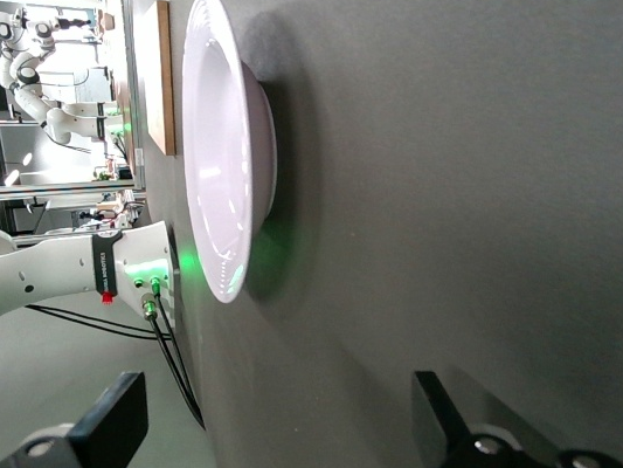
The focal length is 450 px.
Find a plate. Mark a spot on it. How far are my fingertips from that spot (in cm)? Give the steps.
Where the fingertips would meet: at (270, 392), depth ≈ 16.4 cm
Plate: at (228, 123), depth ≈ 36.7 cm
Ahead = object depth − fingertip depth = 36.7 − 16.4 = 20.3 cm
Right of the fingertips ≈ -4.8 cm
Down from the fingertips ≈ -14.4 cm
Straight-line distance = √(ahead² + right² + down²) = √(20.3² + (-4.8)² + (-14.4)²) = 25.3 cm
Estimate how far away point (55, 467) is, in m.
0.10
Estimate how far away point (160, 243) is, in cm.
87.5
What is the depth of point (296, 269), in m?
0.28
